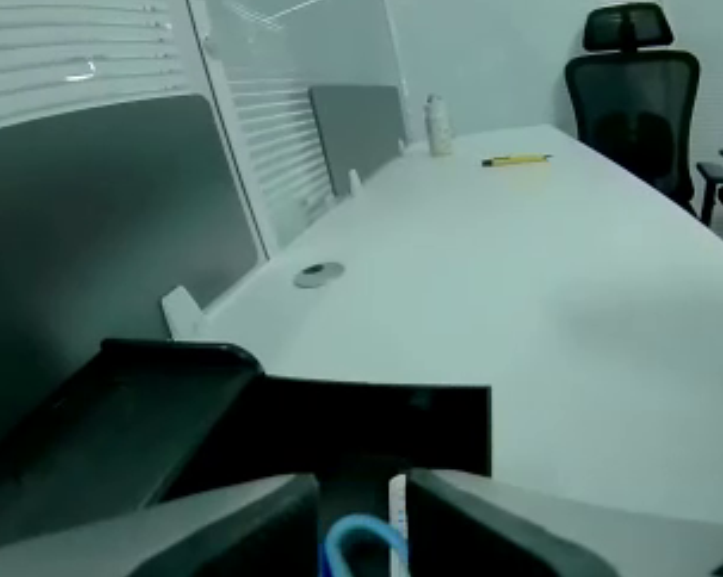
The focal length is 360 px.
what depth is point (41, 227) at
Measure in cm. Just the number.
21.8
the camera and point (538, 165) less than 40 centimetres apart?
No
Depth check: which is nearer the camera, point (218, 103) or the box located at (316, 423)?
box located at (316, 423)
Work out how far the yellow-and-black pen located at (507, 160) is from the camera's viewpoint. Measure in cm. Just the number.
76.9
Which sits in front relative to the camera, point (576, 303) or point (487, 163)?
point (576, 303)
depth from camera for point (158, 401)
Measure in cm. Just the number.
16.4
